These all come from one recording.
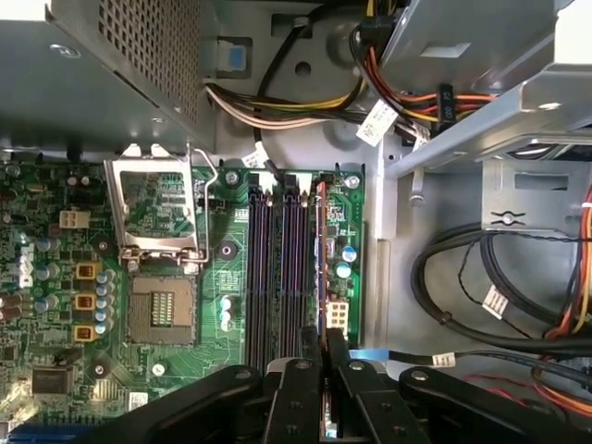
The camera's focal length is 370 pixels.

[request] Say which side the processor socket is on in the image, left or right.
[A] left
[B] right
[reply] A
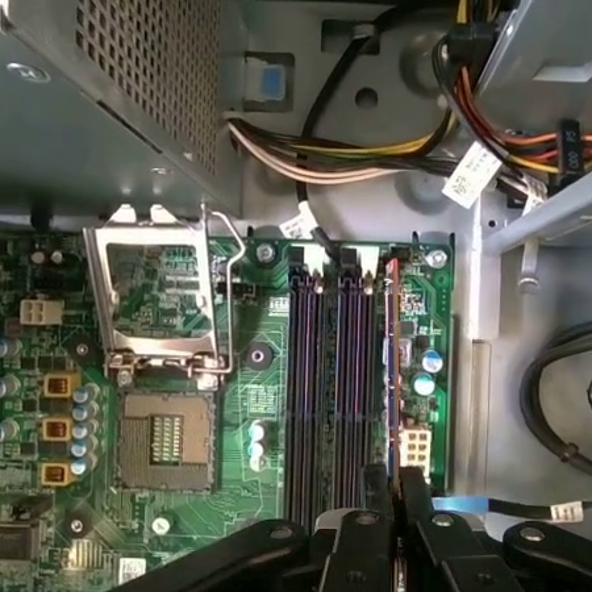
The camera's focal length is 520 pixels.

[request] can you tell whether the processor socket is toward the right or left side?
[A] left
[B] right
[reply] A
